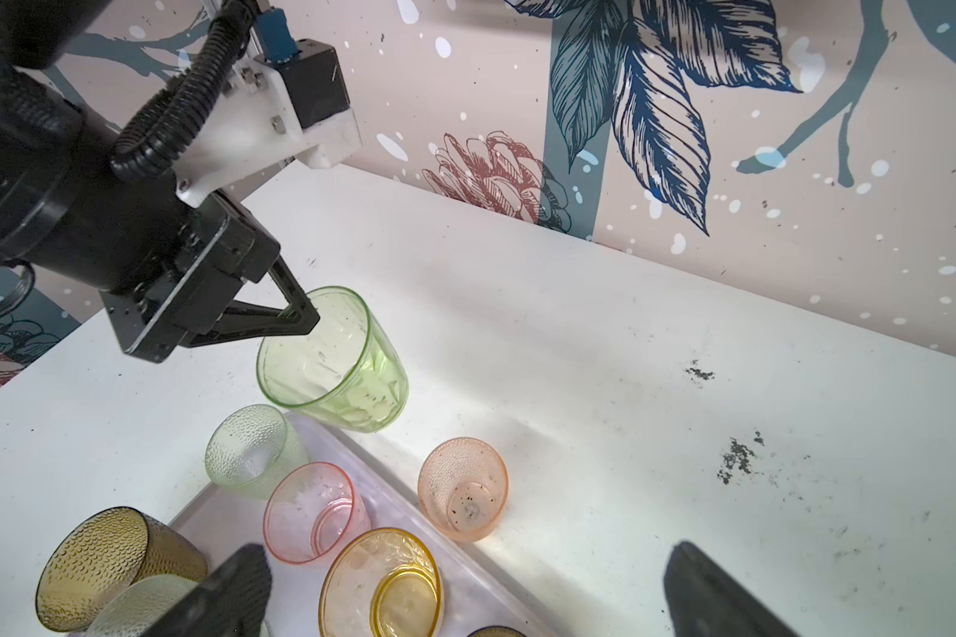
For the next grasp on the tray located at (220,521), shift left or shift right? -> Left.
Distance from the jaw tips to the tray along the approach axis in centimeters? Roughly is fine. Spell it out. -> Twenty-two centimetres.
